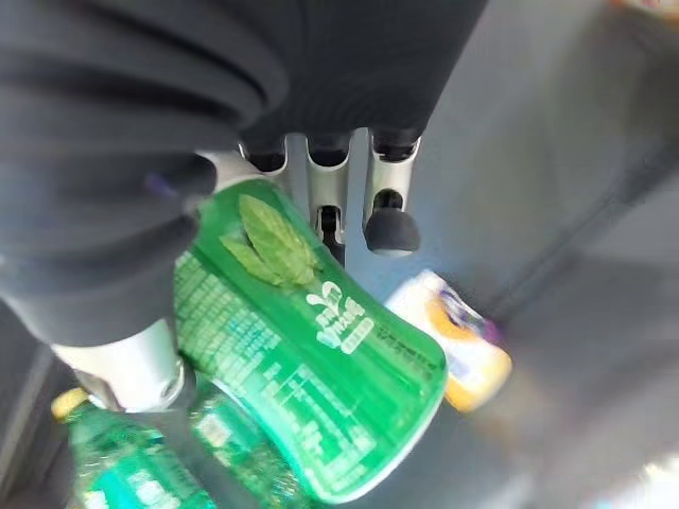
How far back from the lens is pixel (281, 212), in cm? 9.4 centimetres
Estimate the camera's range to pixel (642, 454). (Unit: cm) 14.4 centimetres
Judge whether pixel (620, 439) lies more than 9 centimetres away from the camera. yes
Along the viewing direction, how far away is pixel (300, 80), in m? 0.065 metres
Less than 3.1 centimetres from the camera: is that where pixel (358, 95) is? no
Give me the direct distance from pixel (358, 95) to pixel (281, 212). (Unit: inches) 1.4 inches
